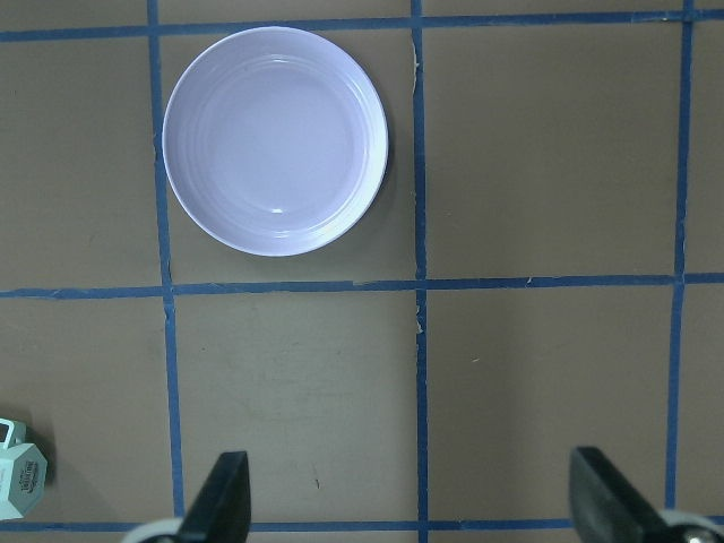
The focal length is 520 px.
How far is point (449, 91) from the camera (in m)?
0.48
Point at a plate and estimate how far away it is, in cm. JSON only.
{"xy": [275, 127], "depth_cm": 48.7}
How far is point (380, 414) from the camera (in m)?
0.51
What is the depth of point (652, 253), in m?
0.49
